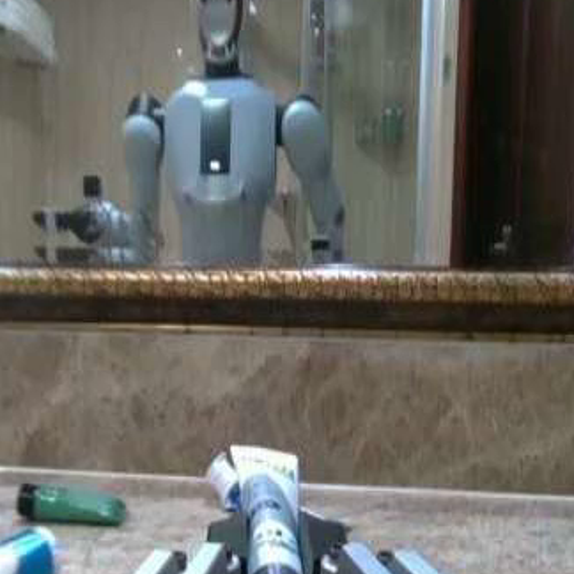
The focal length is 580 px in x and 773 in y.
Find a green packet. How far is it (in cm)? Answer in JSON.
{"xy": [75, 505], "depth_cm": 53.8}
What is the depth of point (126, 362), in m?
0.643
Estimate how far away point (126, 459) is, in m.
0.652
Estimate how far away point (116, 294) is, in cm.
62.7
